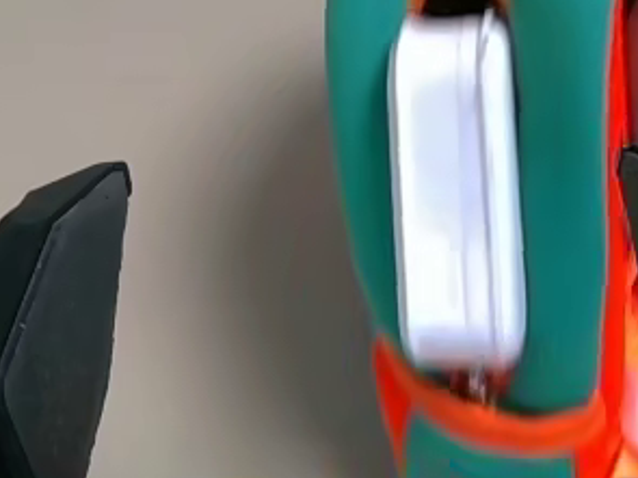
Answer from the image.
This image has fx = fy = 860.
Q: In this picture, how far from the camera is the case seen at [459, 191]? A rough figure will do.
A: 8 inches
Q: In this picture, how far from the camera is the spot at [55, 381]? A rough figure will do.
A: 4 inches
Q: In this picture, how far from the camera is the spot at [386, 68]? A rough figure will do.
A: 8 inches
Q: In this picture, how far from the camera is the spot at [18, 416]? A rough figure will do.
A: 3 inches
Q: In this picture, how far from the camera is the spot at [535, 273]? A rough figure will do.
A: 8 inches
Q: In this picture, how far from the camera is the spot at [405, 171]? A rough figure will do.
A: 8 inches
